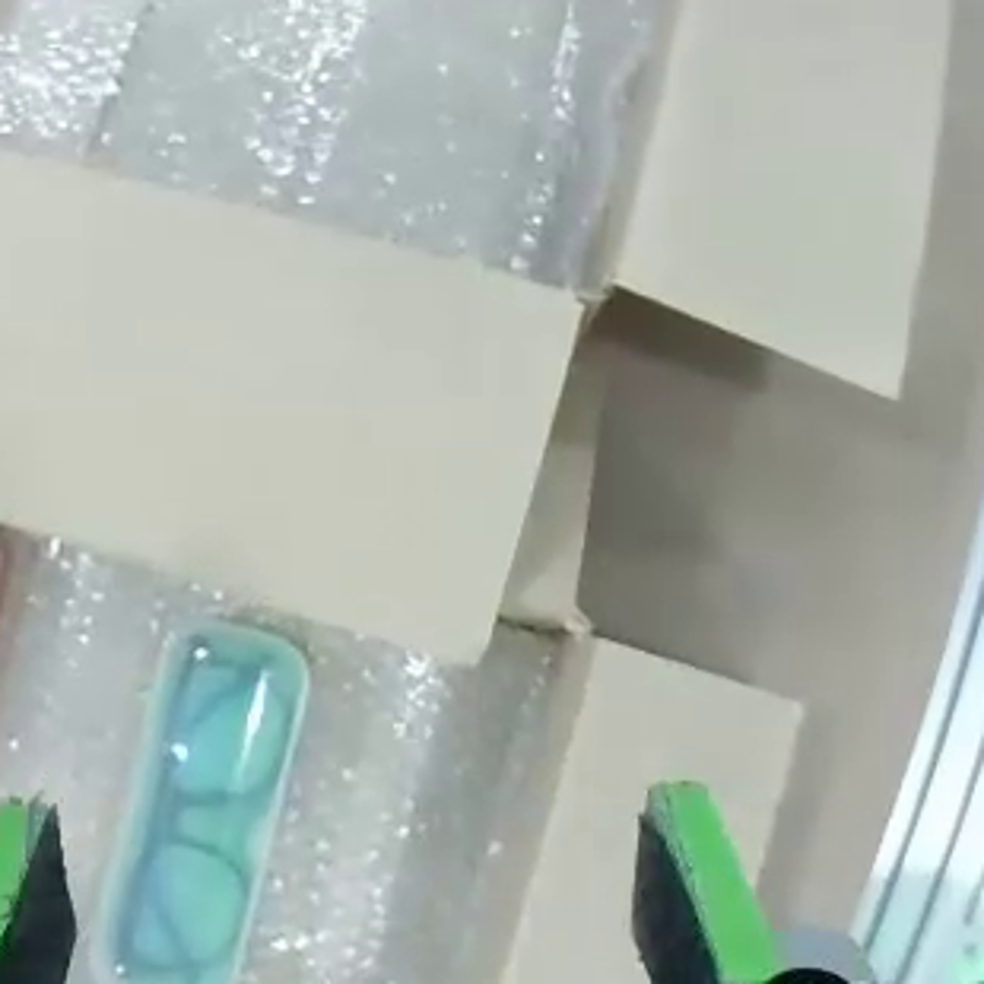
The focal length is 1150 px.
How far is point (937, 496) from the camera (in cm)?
46.2
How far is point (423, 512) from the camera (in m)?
0.403
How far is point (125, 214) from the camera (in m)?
0.397
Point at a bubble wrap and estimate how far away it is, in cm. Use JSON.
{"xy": [420, 750], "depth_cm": 46.7}
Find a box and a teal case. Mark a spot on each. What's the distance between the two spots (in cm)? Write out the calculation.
Box: pixel (90, 293), depth ≈ 40.6 cm
Teal case: pixel (236, 680), depth ≈ 44.0 cm
Gap across the image ≈ 15.2 cm
Depth gap = 44.0 - 40.6 = 3.4 cm
Total distance = √(gap across the image² + depth gap²) = √(15.2² + 3.4²) = 15.6 cm
